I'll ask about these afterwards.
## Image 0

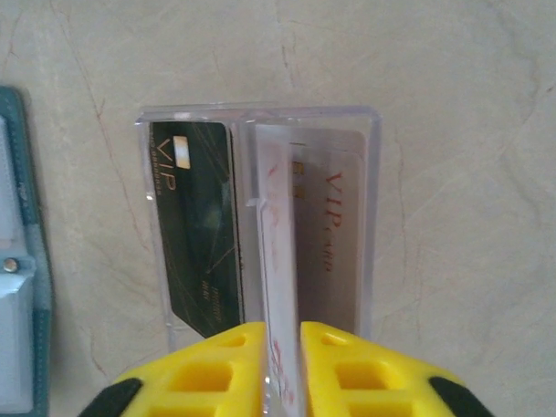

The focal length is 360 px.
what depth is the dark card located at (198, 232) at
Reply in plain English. The dark card located at (198, 232) lies at roughly 0.127 meters from the camera.
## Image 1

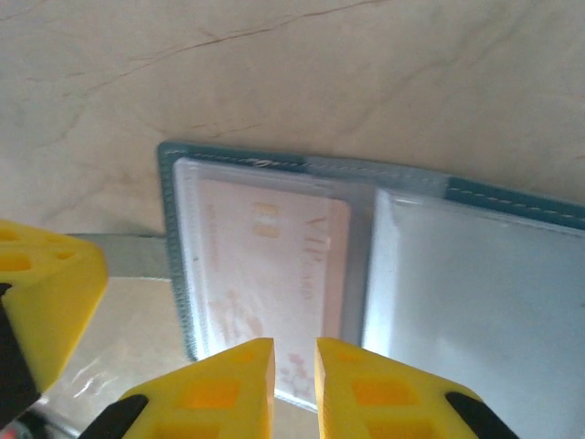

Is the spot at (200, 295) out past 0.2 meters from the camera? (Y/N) N.
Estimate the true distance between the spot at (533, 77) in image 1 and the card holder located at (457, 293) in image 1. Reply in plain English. From the spot at (533, 77) in image 1 to the card holder located at (457, 293) in image 1 it is 0.057 meters.
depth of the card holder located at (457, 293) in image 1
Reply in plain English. The estimated depth of the card holder located at (457, 293) in image 1 from the camera is 0.100 meters.
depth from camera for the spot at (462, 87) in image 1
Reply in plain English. The spot at (462, 87) in image 1 lies at roughly 0.090 meters from the camera.
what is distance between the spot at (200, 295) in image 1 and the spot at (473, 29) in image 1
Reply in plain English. Between the spot at (200, 295) in image 1 and the spot at (473, 29) in image 1, the distance is 0.125 meters.
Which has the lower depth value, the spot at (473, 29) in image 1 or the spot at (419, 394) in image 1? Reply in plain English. When the spot at (473, 29) in image 1 and the spot at (419, 394) in image 1 are compared by distance to the camera, the closer is the spot at (419, 394) in image 1.
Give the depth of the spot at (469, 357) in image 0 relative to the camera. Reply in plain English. From the lens, the spot at (469, 357) in image 0 is about 0.183 meters away.
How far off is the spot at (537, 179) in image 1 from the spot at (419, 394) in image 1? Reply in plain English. In the real scene, the spot at (419, 394) in image 1 and the spot at (537, 179) in image 1 are separated by 0.064 meters, point to point.
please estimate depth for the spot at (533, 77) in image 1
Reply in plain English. In camera coordinates, the spot at (533, 77) in image 1 has a depth of 0.083 meters.
